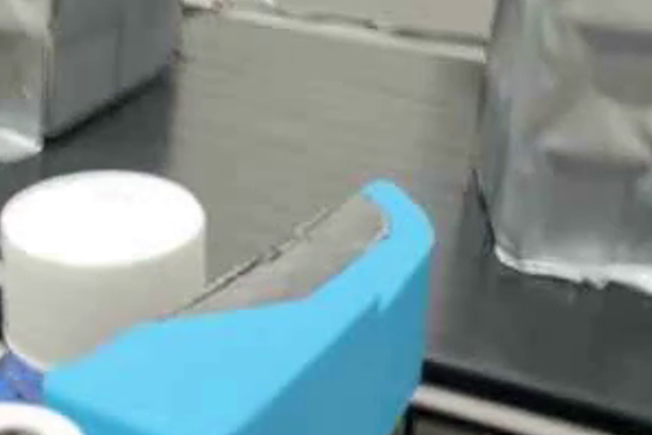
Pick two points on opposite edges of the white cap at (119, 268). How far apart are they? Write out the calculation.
Physical size ≈ 4.0 cm
Opposite edges: (2, 272), (204, 266)
Size in pixels = sqrt((204 - 2)^2 + (272 - 266)^2) = 202 px
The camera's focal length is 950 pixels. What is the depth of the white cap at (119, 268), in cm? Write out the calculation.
Depth = focal length * physical size / size in pixels = 950 * 4.0 / 202 = 18.8 cm
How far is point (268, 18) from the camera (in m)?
0.503
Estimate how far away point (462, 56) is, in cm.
47.2
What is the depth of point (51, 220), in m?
0.195
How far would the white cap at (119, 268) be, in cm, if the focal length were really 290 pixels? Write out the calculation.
Depth = focal length * physical size / size in pixels = 290 * 4.0 / 202 = 5.7 cm
